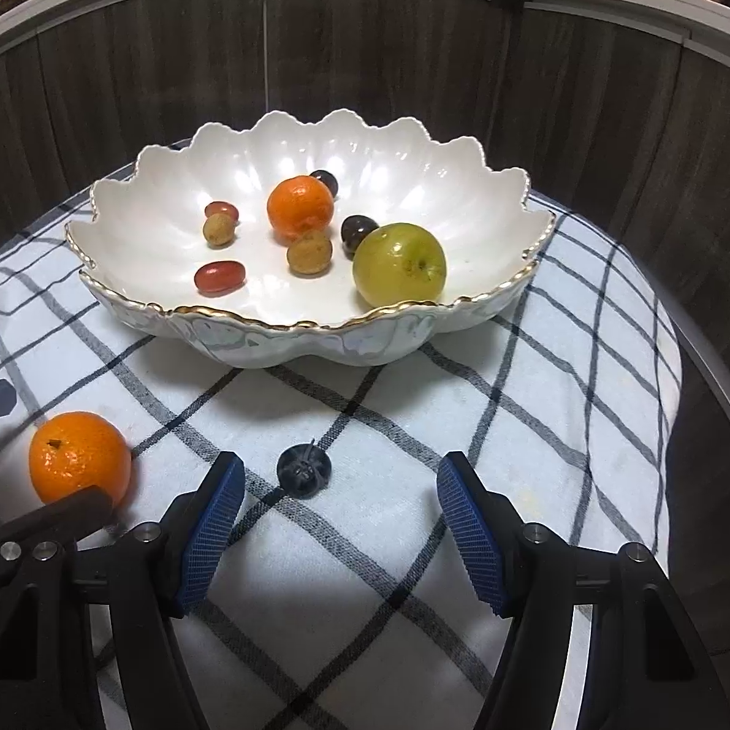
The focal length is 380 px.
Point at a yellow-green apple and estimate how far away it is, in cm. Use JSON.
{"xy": [400, 265], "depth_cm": 17.2}
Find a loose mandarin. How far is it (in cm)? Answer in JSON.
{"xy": [81, 467], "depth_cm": 11.0}
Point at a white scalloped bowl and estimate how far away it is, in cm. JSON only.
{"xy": [274, 326], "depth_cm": 12.0}
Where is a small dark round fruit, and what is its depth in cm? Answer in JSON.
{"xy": [303, 470], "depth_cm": 13.8}
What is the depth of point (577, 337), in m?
0.204
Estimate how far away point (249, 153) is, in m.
0.291
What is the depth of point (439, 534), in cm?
12.9
